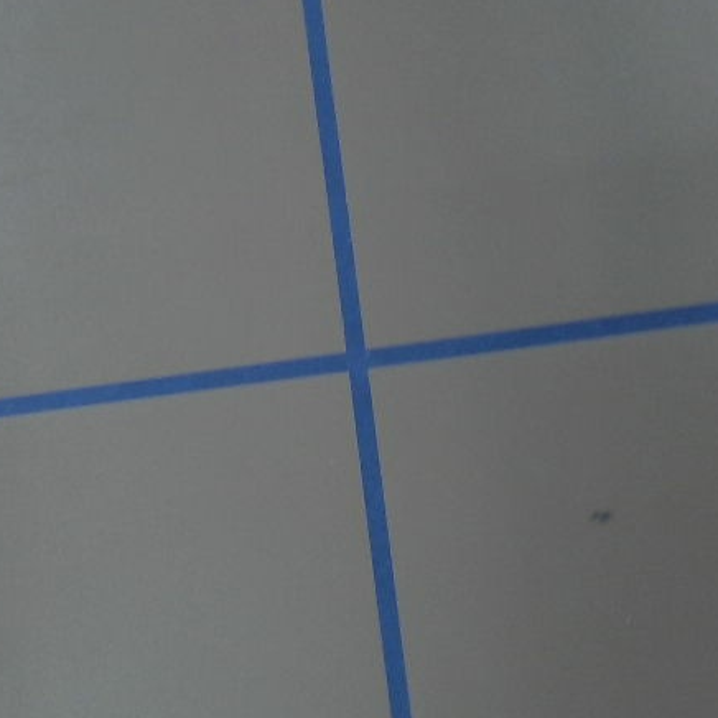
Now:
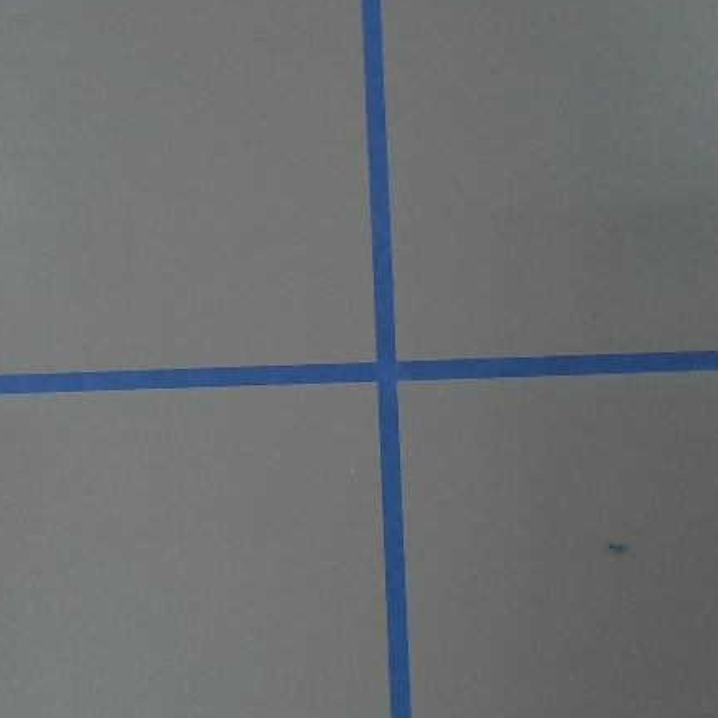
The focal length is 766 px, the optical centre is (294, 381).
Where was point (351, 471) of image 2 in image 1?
[330, 463]
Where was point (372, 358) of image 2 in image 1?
[342, 348]
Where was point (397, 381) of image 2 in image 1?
[368, 369]
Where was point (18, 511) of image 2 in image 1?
[15, 528]
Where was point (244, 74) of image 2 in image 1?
[193, 85]
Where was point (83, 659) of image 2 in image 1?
[87, 667]
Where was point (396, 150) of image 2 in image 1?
[347, 142]
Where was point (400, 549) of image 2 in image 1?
[386, 535]
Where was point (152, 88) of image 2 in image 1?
[106, 108]
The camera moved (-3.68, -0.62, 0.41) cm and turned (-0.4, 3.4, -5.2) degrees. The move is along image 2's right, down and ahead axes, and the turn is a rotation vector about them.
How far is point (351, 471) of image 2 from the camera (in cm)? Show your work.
Match in image 1: (330, 463)
Lens distortion: small
Without the rotation = (330, 463) rotated by (0.4, -3.4, 5.2) degrees = (277, 458)
Disparity in x = 277 − 351 = -74 px
Pixels from centre = 277 − 294 = -17 px
Depth = (focal length × move right − pixels from centre × move ahead) / disparity = (766 × (-3.68) − (-17) × 0.41) / (-74) = (-2818.88 − (-6.97)) / (-74) = -2811.91 / (-74) = 38.0 cm
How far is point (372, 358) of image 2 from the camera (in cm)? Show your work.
Match in image 1: (342, 348)
Lens distortion: small
Without the rotation = (342, 348) rotated by (0.4, -3.4, 5.2) degrees = (300, 345)
Disparity in x = 300 − 372 = -72 px
Pixels from centre = 300 − 294 = 6 px
Depth = (focal length × move right − pixels from centre × move ahead) / disparity = (766 × (-3.68) − 6 × 0.41) / (-72) = (-2818.88 − 2.46) / (-72) = -2821.34 / (-72) = 39.2 cm
